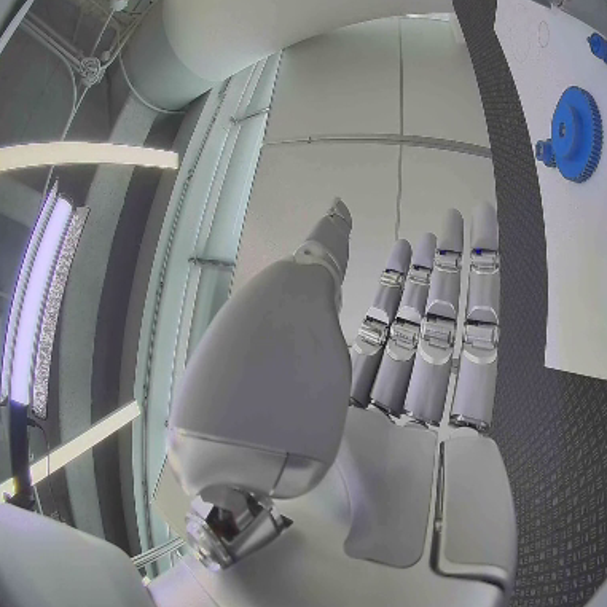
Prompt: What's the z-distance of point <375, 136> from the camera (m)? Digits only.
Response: 0.940

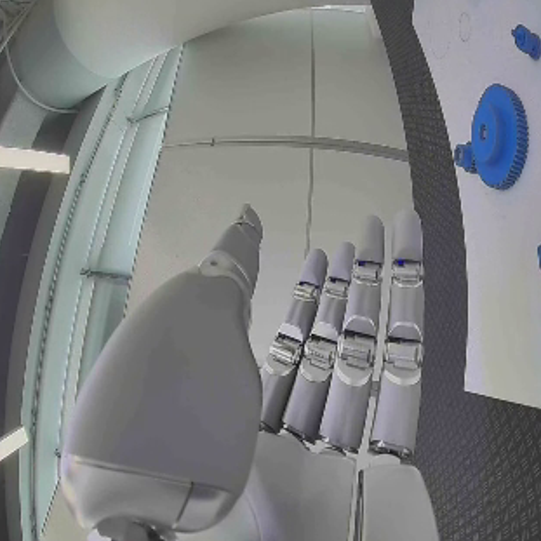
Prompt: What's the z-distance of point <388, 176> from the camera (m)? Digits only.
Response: 0.986

